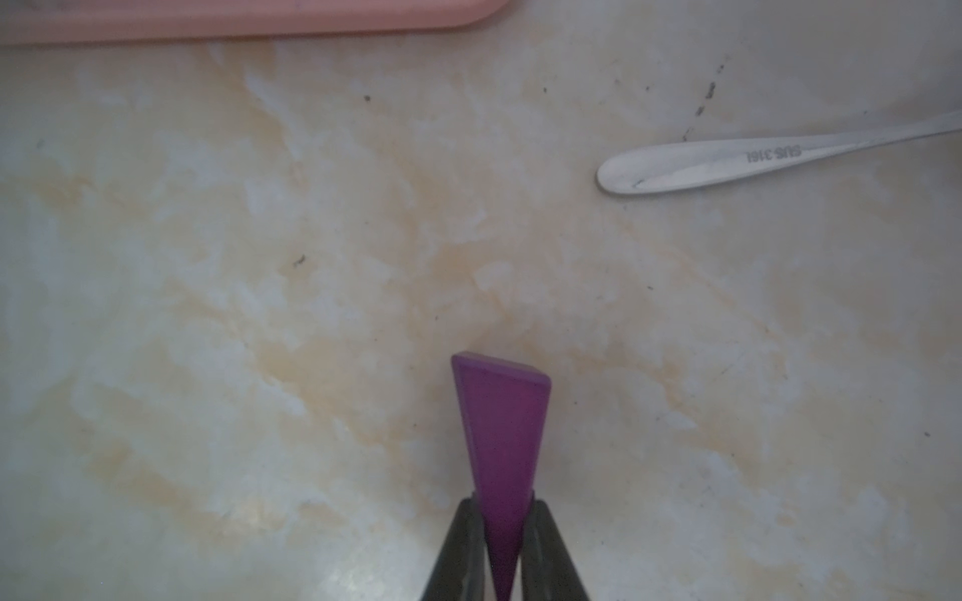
* **finger alignment to the purple wedge seen at (502, 442):** Right by 0.3 cm and up by 2.1 cm.
* **the purple wedge seen at (502, 442) depth:** 8.8 cm.
